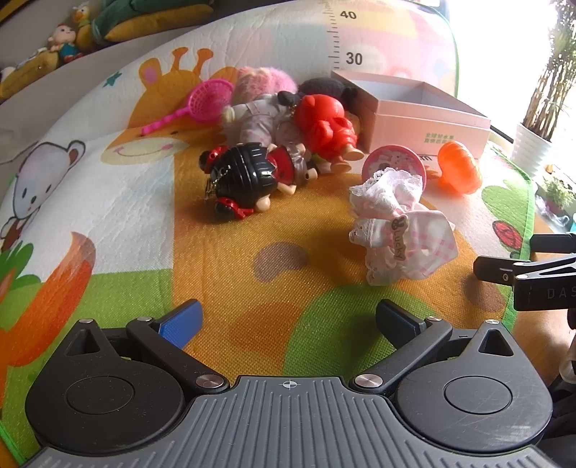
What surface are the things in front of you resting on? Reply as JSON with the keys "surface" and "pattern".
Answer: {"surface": "padded play mat", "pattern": "colourful cartoon animals"}
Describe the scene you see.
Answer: You are looking over a colourful mat printed with cartoon animals, with your dark gripper jaws in the foreground. A pile of small dolls and toys lies towards the back beside an open pink box, and a white and pink frilly item sits nearer on the right. Another black gripper reaches in from the right edge, and there is a potted plant in the background.
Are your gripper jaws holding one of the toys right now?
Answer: No, they're empty.
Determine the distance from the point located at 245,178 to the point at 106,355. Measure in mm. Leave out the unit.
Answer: 157
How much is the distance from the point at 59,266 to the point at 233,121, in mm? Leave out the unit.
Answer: 237
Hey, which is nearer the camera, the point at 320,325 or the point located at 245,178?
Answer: point at 320,325
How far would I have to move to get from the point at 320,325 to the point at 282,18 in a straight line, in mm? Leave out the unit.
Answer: 486
